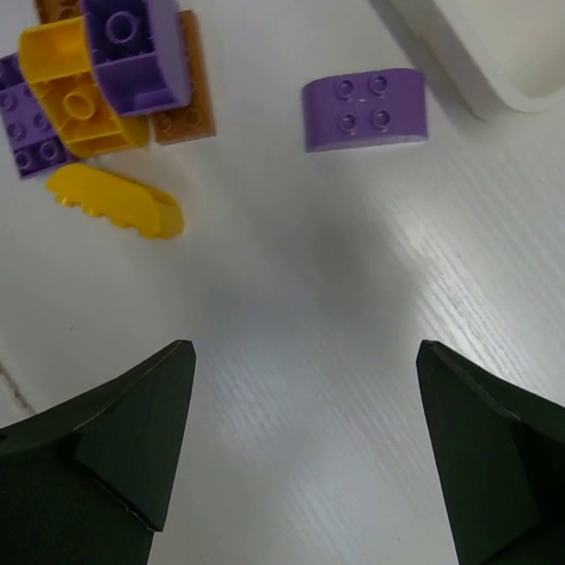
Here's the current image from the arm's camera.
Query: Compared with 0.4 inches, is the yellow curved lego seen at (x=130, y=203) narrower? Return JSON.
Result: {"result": false}
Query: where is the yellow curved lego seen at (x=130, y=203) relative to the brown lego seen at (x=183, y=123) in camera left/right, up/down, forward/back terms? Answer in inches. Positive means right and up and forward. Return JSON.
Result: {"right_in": -0.9, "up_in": -1.7, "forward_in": -0.6}
